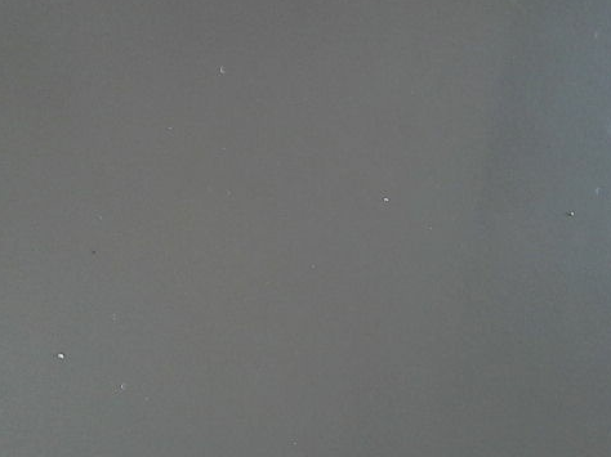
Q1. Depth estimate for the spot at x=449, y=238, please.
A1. 34.6 centimeters

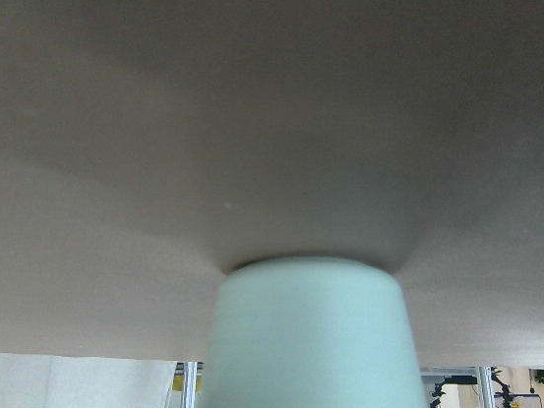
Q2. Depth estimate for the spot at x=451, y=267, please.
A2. 14.2 centimeters

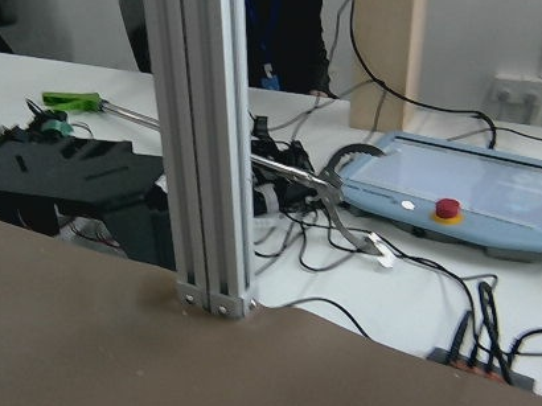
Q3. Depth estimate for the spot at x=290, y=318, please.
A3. 51.6 centimeters

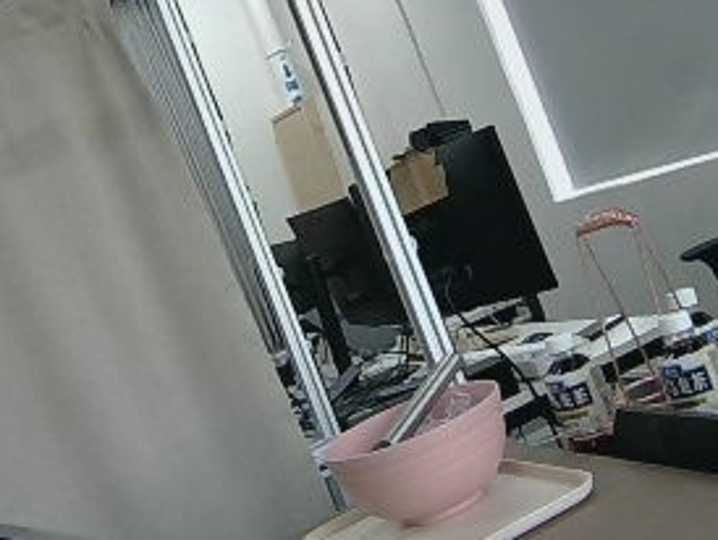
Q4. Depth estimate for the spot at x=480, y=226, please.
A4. 233.4 centimeters

